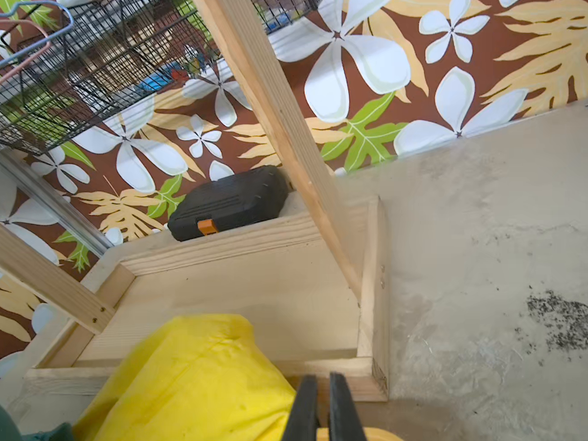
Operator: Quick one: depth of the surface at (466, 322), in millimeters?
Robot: The camera is 291mm from the surface at (466, 322).
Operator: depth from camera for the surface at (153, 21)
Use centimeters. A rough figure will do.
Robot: It's 53cm away.
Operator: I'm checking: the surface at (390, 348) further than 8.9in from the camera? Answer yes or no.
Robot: yes
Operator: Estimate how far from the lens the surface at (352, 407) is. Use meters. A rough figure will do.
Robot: About 0.08m from the camera.
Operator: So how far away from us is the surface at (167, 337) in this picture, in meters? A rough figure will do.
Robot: Depth: 0.24m.
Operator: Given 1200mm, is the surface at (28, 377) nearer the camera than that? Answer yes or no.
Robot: yes
